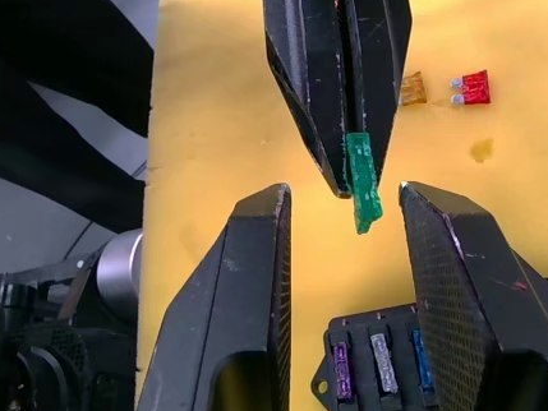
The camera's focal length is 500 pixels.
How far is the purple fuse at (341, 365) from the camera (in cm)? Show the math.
Actual size ~ 1.9 cm
Edges: (340, 342), (344, 399)
Size in pixels = sqrt((344 - 340)**2 + (399 - 342)**2) = 57 px
Depth = focal length * actual size / size in pixels = 500 * 1.9 / 57 = 16.7 cm
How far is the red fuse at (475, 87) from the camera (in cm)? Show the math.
Actual size ~ 1.5 cm
Edges: (456, 89), (488, 86)
Size in pixels = sqrt((488 - 456)**2 + (89 - 86)**2) = 32 px
Depth = focal length * actual size / size in pixels = 500 * 1.5 / 32 = 23.4 cm
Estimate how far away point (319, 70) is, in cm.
11.2
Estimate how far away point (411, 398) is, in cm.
16.5
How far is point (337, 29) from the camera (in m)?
0.12
